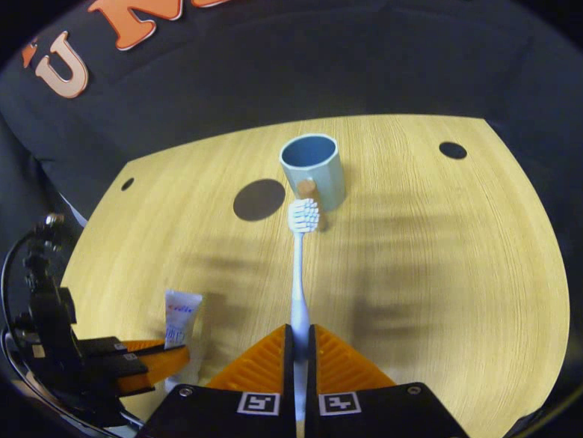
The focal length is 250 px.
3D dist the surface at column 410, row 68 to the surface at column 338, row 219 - 380 millimeters
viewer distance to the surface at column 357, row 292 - 300 millimeters
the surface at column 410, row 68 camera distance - 341 millimeters
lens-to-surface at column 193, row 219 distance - 464 millimeters
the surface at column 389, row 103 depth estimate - 447 millimeters
